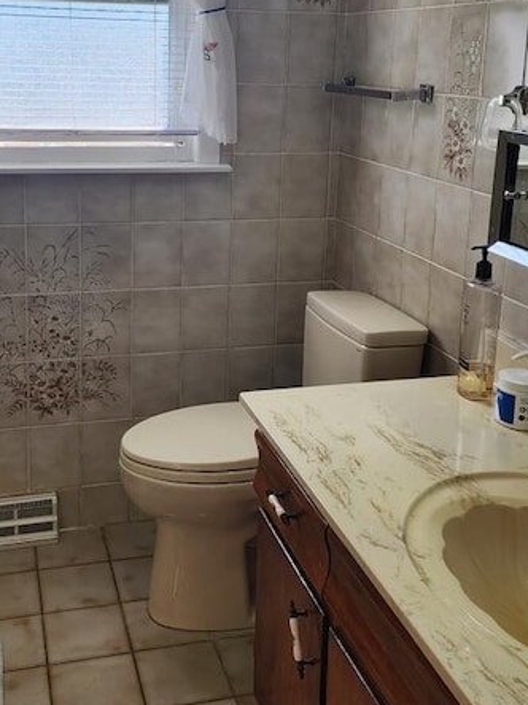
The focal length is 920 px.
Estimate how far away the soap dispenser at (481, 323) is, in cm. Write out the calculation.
Edge pixels: (485, 244), (470, 400)
True size ~ 34.0 cm
Size in pixels = sqrt((485 - 470)**2 + (400 - 244)**2) = 157 px
Distance from the camera = focal length * true size / size in pixels = 920 * 34.0 / 157 = 199.2 cm
